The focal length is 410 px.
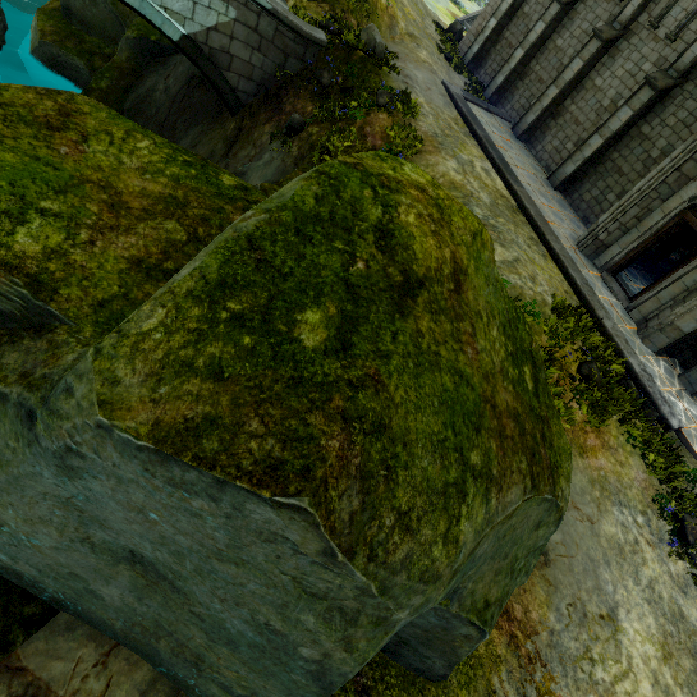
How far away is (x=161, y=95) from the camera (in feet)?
55.5

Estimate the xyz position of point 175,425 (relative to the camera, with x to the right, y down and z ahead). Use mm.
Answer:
(-941, 426, 2305)

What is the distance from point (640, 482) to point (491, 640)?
5396mm

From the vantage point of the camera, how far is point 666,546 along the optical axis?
7485 mm

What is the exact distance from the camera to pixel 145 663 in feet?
11.9

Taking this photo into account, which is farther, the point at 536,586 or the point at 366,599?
the point at 536,586

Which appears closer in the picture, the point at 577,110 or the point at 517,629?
the point at 517,629

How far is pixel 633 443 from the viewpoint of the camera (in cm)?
875

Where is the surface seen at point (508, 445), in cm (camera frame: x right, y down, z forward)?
(139, 85, 345)

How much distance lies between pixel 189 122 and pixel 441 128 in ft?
32.2

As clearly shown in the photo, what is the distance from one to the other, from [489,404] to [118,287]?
3.19 metres

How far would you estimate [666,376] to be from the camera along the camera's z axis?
36.0ft

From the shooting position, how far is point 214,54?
1341cm

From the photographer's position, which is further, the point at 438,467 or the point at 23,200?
the point at 23,200

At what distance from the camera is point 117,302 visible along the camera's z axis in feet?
11.2

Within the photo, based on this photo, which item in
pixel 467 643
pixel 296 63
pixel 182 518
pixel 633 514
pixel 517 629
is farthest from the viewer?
pixel 296 63

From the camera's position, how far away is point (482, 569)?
3680 mm

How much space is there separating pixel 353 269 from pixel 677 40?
18.4 meters

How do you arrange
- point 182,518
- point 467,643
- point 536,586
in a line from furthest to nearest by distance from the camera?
point 536,586 → point 467,643 → point 182,518

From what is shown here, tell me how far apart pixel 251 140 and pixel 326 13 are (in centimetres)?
534

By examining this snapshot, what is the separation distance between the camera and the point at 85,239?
11.8 ft

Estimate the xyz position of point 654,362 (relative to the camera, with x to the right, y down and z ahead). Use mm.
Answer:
(8703, 411, 11109)

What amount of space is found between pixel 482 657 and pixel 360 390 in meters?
4.58
